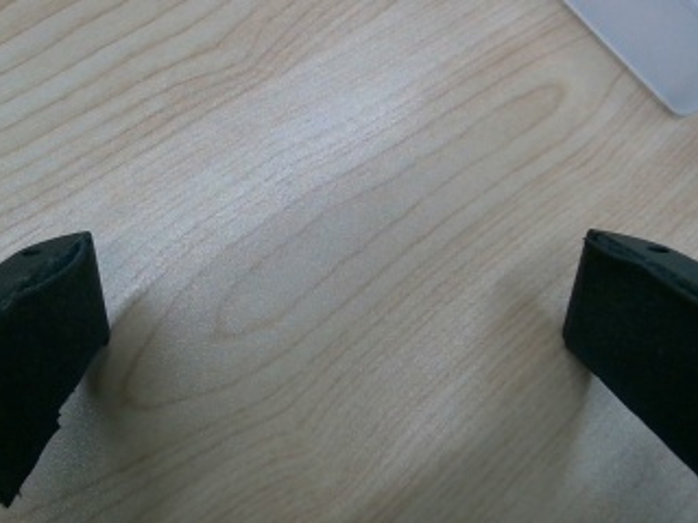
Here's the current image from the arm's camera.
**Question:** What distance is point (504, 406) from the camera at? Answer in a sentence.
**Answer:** Measured from the camera, point (504, 406) is 3.7 inches away.

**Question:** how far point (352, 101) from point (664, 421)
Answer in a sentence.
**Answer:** distance from point (352, 101) to point (664, 421) is roughly 3.5 inches

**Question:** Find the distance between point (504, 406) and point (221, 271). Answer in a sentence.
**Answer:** Taking depth into account, point (504, 406) and point (221, 271) are 2.4 inches apart.

